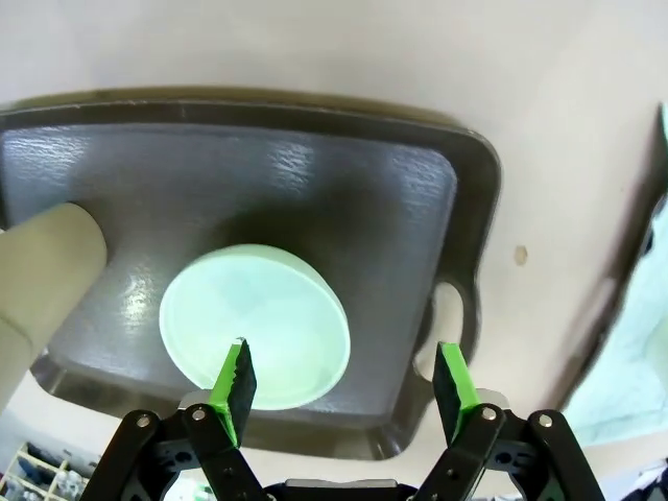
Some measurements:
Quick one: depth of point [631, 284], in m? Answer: approx. 0.235 m
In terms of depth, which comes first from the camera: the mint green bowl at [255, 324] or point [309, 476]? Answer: the mint green bowl at [255, 324]
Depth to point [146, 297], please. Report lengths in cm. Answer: approx. 26.9 cm
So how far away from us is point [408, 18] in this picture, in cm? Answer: approx. 18.3 cm
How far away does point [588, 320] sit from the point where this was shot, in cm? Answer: approx. 27.6 cm
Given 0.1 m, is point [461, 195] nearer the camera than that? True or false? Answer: false
